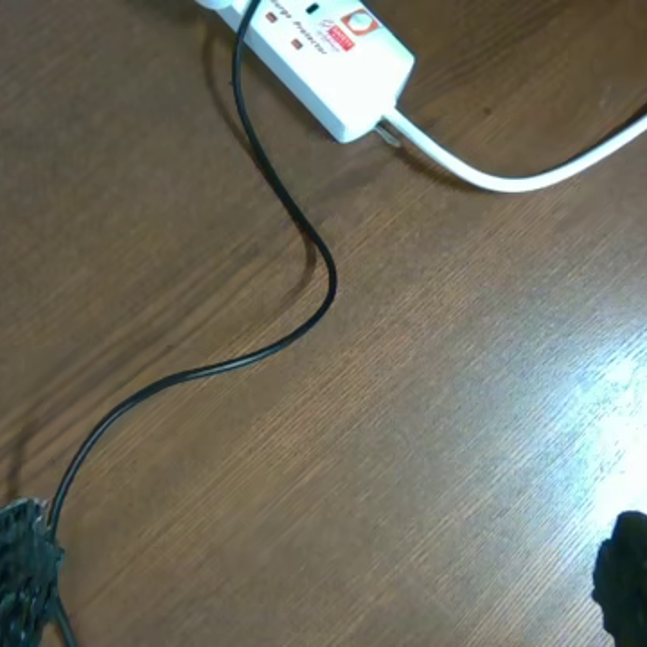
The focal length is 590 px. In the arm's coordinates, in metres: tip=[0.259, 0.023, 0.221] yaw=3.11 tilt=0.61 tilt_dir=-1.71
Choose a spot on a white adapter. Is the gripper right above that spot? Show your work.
White adapter: at (324, 42)
Going straight down, the gripper lands at: (301, 458)
Gap right in the image ≈ 0.006 m
Gap up in the image ≈ 0.238 m
Image right, in the arm's axes = (cos(yaw), sin(yaw)) = (cos(3.11), sin(3.11)) = (-1.000, 0.032)
Image up, in the arm's axes = (-sin(yaw), cos(yaw)) = (-0.032, -1.000)
Move = gap right * image right + gap up * image up = 0.006 * (-1.000, 0.032) + 0.238 * (-0.032, -1.000) = (-0.014, -0.238) m
Goal = tip + move = (0.259, 0.023) + (-0.014, -0.238) = (0.245, -0.215) m
Length of the move = sqrt((-0.014)^2 + (-0.238)^2) = 0.238 m
Lined up (within 0.02 m)? 0.238 >= 0.02, so no
